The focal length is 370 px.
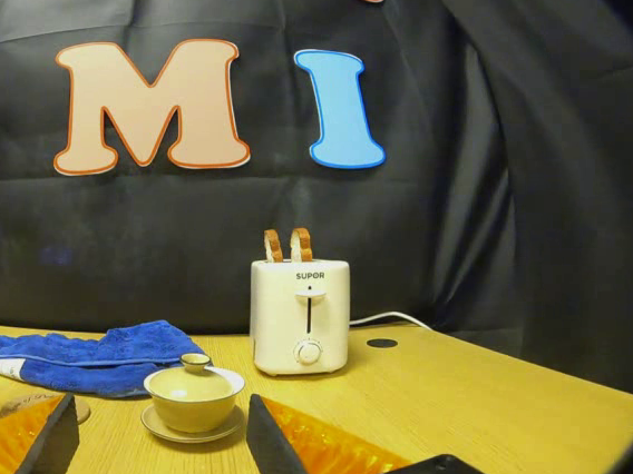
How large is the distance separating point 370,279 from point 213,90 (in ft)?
1.720

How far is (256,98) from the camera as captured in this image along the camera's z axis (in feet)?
2.140

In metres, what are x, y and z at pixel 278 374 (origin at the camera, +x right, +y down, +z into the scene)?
(-0.039, 0.205, 0.440)

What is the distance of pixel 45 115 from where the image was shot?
49.5 cm

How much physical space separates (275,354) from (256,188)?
1.159ft

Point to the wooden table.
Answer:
(515, 417)

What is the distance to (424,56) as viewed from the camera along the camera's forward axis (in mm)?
790

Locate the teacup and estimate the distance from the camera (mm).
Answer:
(192, 397), 246 mm

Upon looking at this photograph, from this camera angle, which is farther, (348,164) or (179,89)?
(348,164)

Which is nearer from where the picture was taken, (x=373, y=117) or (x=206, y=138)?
(x=206, y=138)

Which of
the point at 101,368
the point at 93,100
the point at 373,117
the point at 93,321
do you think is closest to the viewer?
the point at 101,368

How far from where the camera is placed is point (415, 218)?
0.746 m

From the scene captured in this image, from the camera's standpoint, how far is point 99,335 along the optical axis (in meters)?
0.566

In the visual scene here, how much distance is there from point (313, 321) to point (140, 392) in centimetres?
23.1

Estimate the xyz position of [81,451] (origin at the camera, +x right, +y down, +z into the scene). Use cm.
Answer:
(-16.8, 20.5, 19.2)

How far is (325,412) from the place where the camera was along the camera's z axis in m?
0.339

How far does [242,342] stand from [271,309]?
0.229 metres

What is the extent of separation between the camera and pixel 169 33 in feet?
1.957

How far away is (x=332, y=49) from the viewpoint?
722 millimetres
